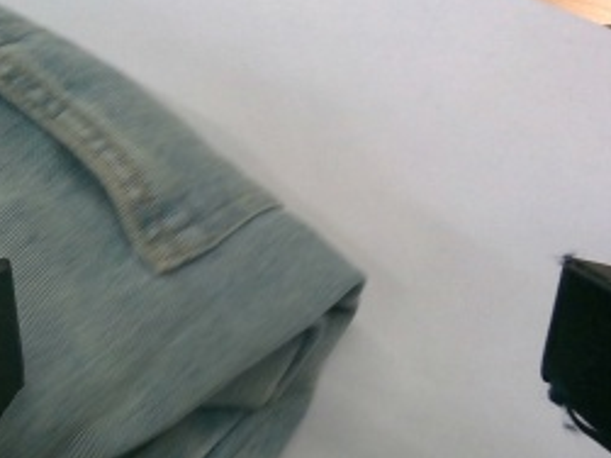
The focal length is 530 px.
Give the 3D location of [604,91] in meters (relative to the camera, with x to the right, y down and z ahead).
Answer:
(0.119, -0.055, 0.233)

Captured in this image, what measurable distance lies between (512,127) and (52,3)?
0.682 feet

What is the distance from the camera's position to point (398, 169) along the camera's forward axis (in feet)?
0.665

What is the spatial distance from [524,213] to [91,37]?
19.0 centimetres

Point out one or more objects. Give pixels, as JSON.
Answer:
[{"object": "jeans", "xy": [203, 291]}]

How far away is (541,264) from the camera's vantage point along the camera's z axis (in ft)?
0.619

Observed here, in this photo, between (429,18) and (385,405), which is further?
(429,18)

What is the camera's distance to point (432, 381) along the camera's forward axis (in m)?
0.163

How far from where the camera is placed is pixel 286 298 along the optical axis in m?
0.141

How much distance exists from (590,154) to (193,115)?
0.151 meters

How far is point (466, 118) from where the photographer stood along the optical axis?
0.219 m

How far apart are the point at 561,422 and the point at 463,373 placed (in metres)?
0.029

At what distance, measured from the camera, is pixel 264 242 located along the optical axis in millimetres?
147

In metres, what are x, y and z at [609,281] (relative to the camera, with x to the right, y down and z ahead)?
(0.046, 0.008, 0.088)

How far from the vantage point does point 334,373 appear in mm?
160

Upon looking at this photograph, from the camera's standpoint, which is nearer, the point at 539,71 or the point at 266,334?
the point at 266,334

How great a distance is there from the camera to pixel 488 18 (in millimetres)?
250

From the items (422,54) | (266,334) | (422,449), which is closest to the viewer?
(266,334)
